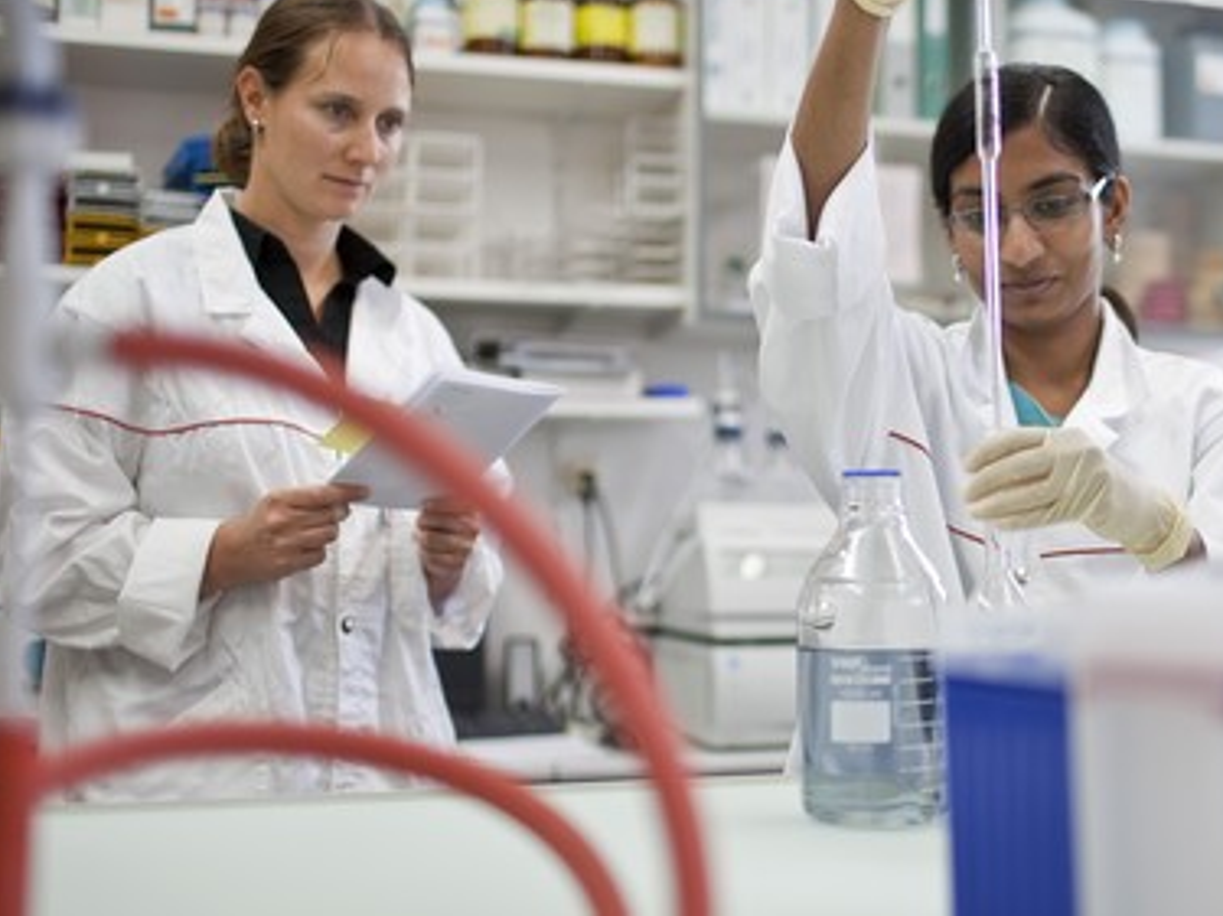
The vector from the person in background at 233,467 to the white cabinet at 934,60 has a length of 1.64 m.
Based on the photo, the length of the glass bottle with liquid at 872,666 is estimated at 0.22 m.
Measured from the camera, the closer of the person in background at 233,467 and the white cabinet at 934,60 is the person in background.
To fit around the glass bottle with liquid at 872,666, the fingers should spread 0.08 m.
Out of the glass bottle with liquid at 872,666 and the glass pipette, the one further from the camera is the glass pipette.
